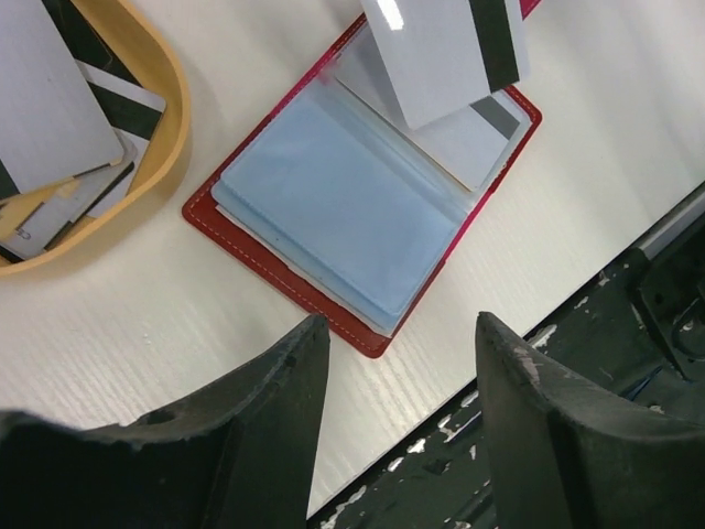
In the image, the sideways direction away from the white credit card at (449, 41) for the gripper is left.
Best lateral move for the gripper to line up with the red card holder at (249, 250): left.
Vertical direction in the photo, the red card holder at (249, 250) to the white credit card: up.
